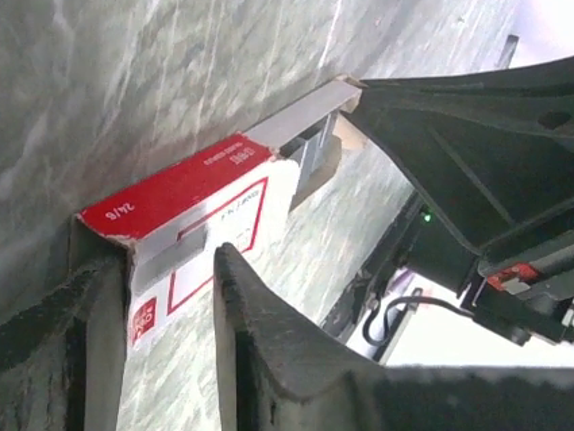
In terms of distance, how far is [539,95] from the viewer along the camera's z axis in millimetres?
210

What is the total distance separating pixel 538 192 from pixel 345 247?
18.4cm

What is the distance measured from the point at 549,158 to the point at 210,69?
125 millimetres

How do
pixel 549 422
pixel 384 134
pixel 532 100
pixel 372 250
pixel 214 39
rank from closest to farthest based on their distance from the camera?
pixel 549 422 < pixel 214 39 < pixel 532 100 < pixel 384 134 < pixel 372 250

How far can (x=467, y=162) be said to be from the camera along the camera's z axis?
224mm

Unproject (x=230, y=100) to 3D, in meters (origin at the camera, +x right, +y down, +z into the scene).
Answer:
(-0.016, -0.033, 0.166)

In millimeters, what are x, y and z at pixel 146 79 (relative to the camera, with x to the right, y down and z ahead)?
(-31, -31, 126)

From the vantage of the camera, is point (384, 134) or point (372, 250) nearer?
point (384, 134)

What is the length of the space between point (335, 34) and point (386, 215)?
27.7 cm

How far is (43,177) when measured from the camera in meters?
0.111

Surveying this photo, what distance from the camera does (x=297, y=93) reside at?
207 millimetres

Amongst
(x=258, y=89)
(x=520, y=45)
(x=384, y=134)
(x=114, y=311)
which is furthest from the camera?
(x=520, y=45)

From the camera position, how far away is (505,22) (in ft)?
1.879

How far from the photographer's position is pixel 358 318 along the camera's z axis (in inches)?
20.21

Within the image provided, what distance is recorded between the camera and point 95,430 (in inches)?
3.67

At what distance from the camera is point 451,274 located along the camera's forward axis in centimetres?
52.4

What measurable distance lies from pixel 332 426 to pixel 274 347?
40mm

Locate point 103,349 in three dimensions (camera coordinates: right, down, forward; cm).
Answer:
(-3.3, 2.4, 10.2)

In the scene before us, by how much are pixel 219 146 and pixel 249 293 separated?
0.072 m

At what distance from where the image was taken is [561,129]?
7.55 inches

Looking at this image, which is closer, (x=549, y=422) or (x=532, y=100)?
(x=549, y=422)

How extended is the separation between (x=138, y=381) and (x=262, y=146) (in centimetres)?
9.3

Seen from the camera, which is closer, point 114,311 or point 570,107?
point 114,311
